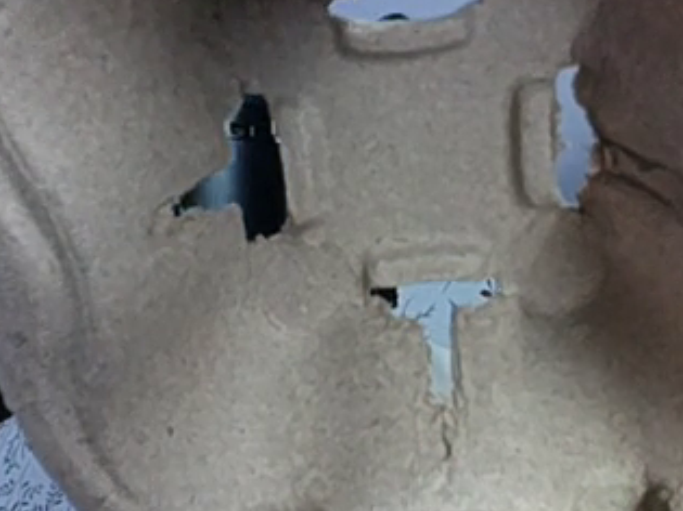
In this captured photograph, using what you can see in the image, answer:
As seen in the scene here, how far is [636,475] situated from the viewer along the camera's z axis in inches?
3.50

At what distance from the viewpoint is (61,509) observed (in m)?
0.638

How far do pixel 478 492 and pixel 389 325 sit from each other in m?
0.034

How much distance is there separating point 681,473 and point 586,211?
0.141ft

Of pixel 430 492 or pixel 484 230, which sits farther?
pixel 484 230

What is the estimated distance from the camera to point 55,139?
0.249 feet

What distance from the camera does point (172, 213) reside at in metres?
0.098

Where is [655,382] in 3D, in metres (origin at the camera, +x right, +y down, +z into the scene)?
(0.042, 0.018, 0.092)

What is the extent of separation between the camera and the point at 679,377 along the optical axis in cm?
8.9

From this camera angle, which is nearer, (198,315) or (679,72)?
(679,72)

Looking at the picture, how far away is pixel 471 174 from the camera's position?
4.47 inches

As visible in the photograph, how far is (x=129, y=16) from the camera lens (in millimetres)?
80

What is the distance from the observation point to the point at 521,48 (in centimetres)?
10.4

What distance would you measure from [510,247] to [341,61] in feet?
0.130

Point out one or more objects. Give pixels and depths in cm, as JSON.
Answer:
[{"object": "pulp carrier", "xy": [417, 126], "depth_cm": 11.2}]

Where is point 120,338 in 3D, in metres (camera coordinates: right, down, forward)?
(-0.027, 0.010, 0.087)
